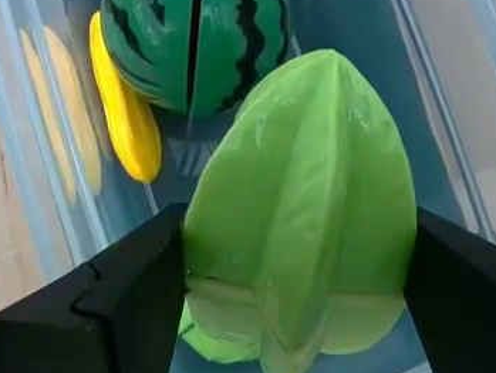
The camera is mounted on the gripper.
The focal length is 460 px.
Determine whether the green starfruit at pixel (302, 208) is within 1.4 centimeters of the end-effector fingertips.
no
